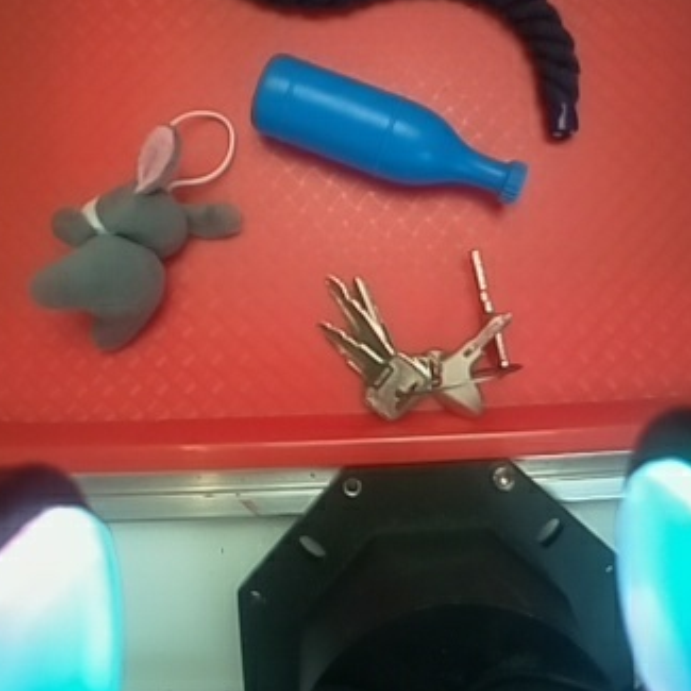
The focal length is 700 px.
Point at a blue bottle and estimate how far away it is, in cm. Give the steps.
Position in the image: (383, 130)
Endpoints: (255, 89), (523, 186)
Size in pixels = √((523 - 255)² + (186 - 89)²) = 285 px
Real size ≈ 11.1 cm
Depth = focal length · real size / size in pixels = 700 · 11.1 / 285 = 27.3 cm
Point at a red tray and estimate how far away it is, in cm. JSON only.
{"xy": [371, 43], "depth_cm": 30.3}
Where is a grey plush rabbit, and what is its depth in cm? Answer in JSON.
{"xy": [118, 264], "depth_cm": 27.2}
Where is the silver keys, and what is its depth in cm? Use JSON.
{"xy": [394, 385], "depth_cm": 28.1}
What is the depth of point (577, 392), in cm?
29.1
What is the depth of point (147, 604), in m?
0.283
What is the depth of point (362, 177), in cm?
29.8
